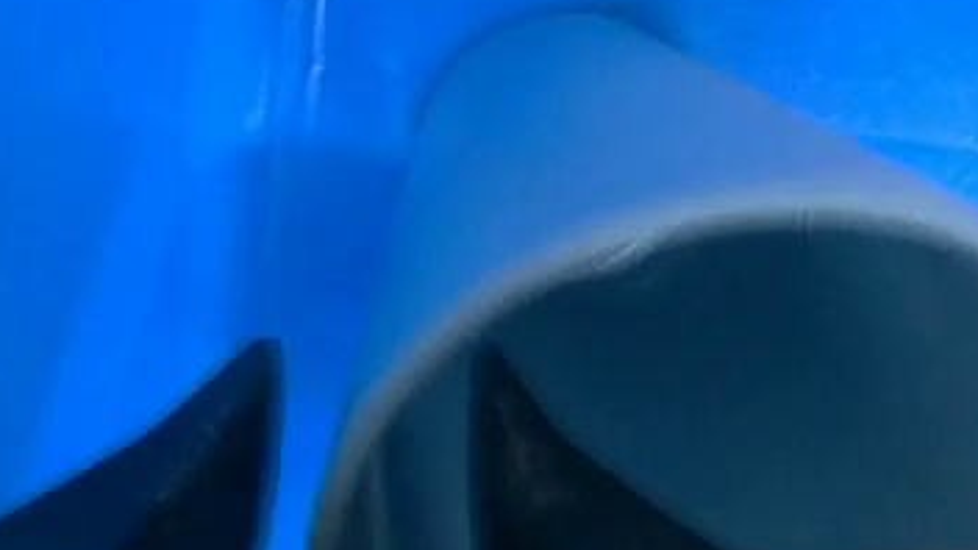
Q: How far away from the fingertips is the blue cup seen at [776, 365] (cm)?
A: 7.1 cm
